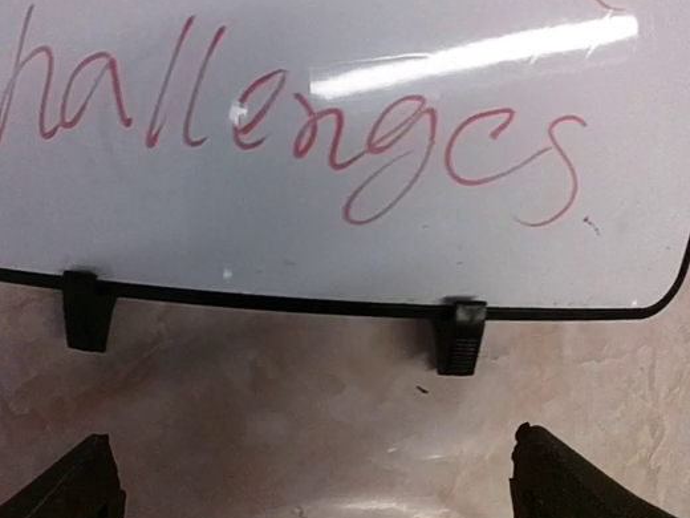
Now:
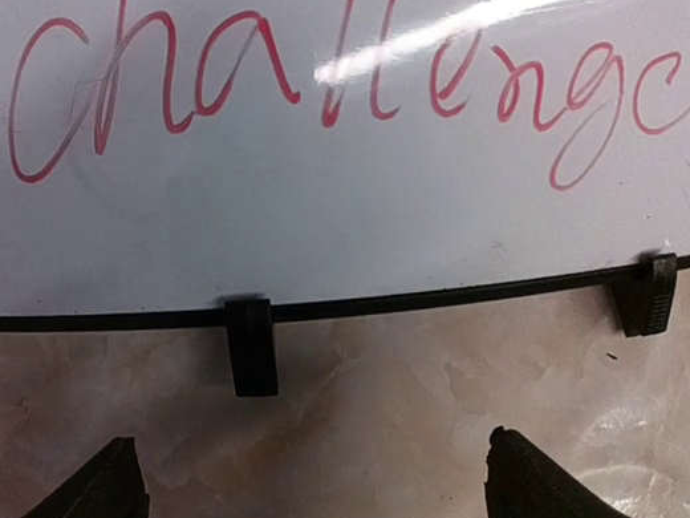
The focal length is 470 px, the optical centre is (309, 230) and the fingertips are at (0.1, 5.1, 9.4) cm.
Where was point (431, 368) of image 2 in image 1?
[238, 363]
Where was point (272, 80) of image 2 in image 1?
[114, 107]
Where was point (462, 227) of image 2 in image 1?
[255, 243]
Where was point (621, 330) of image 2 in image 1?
[435, 367]
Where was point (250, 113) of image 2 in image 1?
[96, 130]
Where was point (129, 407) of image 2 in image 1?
[0, 344]
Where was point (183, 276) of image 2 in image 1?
[42, 247]
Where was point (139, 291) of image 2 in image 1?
[12, 252]
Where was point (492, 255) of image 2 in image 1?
[284, 272]
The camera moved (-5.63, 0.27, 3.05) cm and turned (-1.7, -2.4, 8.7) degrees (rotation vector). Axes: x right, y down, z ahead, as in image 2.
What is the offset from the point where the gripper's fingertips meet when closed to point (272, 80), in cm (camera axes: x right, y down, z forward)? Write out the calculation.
Same point in image 1: (114, 107)
Lens distortion: too large to triangulate
Depth ≈ 11.7 cm
Right of the camera ≈ -0.9 cm
Down from the camera ≈ -3.9 cm
From the fingertips = (right, down, depth) - fingertips = (-0.9, -3.9, 11.7) - (0.1, 5.1, 9.4) = (-1.0, -9.0, 2.3) cm
Is that point where the fingertips would close? no
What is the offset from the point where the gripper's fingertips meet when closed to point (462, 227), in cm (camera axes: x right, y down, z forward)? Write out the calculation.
Same point in image 1: (255, 243)
Lens distortion: small
Without the rotation = (255, 243) rotated by (1.7, 2.4, -8.7) degrees = (276, 236)
Shift in x = 276 - 462 = -186 px
Pixels from centre = 276 - 309 = -33 px
Depth = (focal length * move right - pixels from centre * move ahead) / shift = (470 * (-5.63) - (-33) * 3.05) / (-186) = (-2646.1 - (-100.65)) / (-186) = -2545.45 / (-186) = 13.7 cm
Right of the camera = (x - centre x) * depth / focal length = (462 - 309) * 13.7 / 470 = 4.5 cm
Down from the camera = (y - centre y) * depth / focal length = (227 - 230) * 13.7 / 470 = -0.1 cm
From the fingertips = (right, down, depth) - fingertips = (4.5, -0.1, 13.7) - (0.1, 5.1, 9.4) = (4.4, -5.2, 4.3) cm
Is that point where the fingertips would close? no
